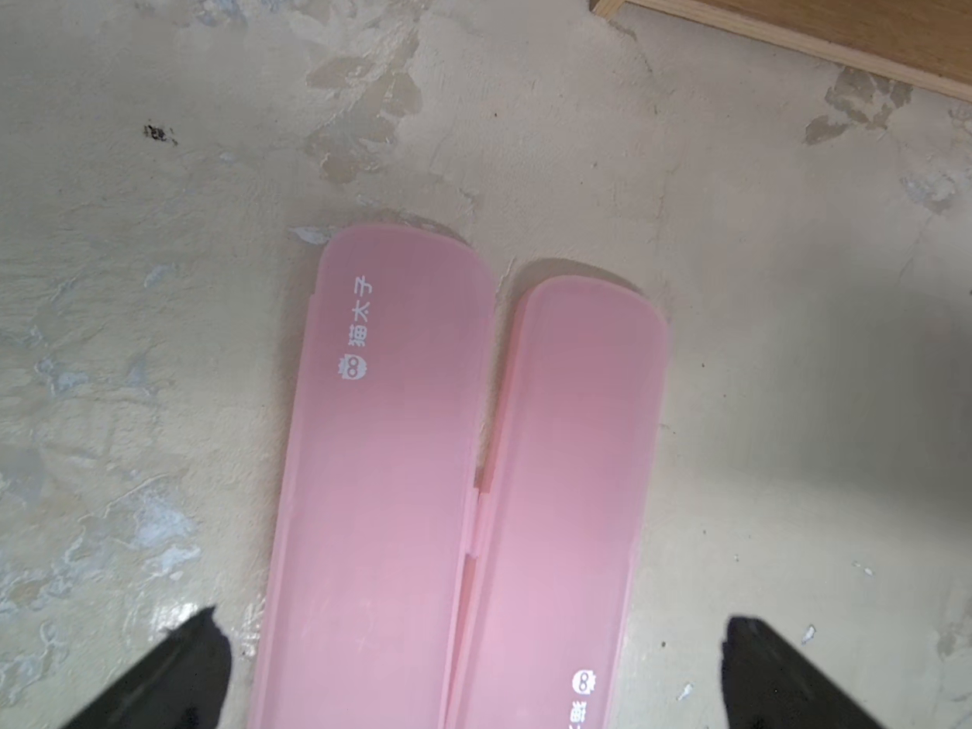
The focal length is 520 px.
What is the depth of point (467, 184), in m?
0.239
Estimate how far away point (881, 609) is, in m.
0.293
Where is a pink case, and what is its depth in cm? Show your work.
Pixel: (382, 440)
Endpoints: (278, 513), (467, 540)
Size in the image = √((467 - 278)² + (540 - 513)²) = 191 px
Actual size ≈ 7.4 cm
Depth = focal length · actual size / size in the image = 520 · 7.4 / 191 = 20.1 cm
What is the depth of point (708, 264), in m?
0.272
